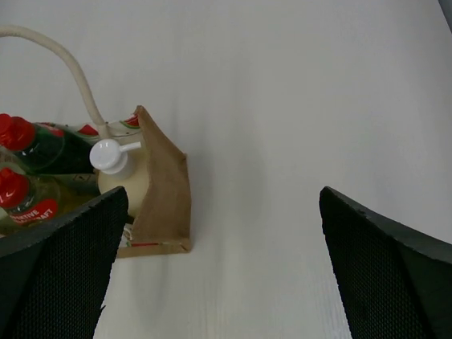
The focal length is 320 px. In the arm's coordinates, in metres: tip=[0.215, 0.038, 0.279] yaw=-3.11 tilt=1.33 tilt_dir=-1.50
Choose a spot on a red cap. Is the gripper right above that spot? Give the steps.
Red cap: at (6, 188)
Going straight down, the gripper lands at: (256, 259)
Offset right in the picture ≈ -0.191 m
Offset up in the picture ≈ 0.034 m
Picture right, in the arm's axes = (cos(yaw), sin(yaw)) = (cos(-3.11), sin(-3.11)) = (-1.000, -0.032)
Picture up, in the arm's axes = (-sin(yaw), cos(yaw)) = (0.032, -1.000)
Move = offset right × picture right + offset up × picture up = -0.191 × (-1.000, -0.032) + 0.034 × (0.032, -1.000) = (0.192, -0.028) m
Goal = tip + move = (0.215, 0.038) + (0.192, -0.028) = (0.407, 0.010) m
Length of the move = √(0.192² + (-0.028)²) = 0.194 m
Lined up (within 0.02 m)? 0.194 ≥ 0.02, so no
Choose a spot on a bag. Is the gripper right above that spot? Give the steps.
Bag: at (159, 230)
Going straight down, the gripper lands at: (256, 259)
Offset right in the picture ≈ -0.093 m
Offset up in the picture ≈ 0.017 m
Picture right, in the arm's axes = (cos(yaw), sin(yaw)) = (cos(-3.11), sin(-3.11)) = (-1.000, -0.032)
Picture up, in the arm's axes = (-sin(yaw), cos(yaw)) = (0.032, -1.000)
Move = offset right × picture right + offset up × picture up = -0.093 × (-1.000, -0.032) + 0.017 × (0.032, -1.000) = (0.094, -0.014) m
Goal = tip + move = (0.215, 0.038) + (0.094, -0.014) = (0.309, 0.024) m
Length of the move = √(0.094² + (-0.014)²) = 0.095 m
Lined up (within 0.02 m)? 0.095 ≥ 0.02, so no
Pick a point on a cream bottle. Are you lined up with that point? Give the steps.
Cream bottle: at (121, 164)
Going straight down, the gripper lands at: (256, 259)
Offset right in the picture ≈ -0.115 m
Offset up in the picture ≈ 0.069 m
Picture right, in the arm's axes = (cos(yaw), sin(yaw)) = (cos(-3.11), sin(-3.11)) = (-1.000, -0.032)
Picture up, in the arm's axes = (-sin(yaw), cos(yaw)) = (0.032, -1.000)
Move = offset right × picture right + offset up × picture up = -0.115 × (-1.000, -0.032) + 0.069 × (0.032, -1.000) = (0.117, -0.065) m
Goal = tip + move = (0.215, 0.038) + (0.117, -0.065) = (0.332, -0.027) m
Length of the move = √(0.117² + (-0.065)²) = 0.134 m
Lined up (within 0.02 m)? 0.134 ≥ 0.02, so no
